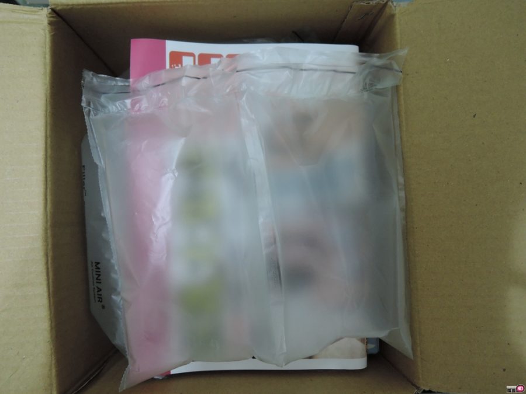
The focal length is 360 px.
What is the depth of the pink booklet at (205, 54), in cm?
33.0
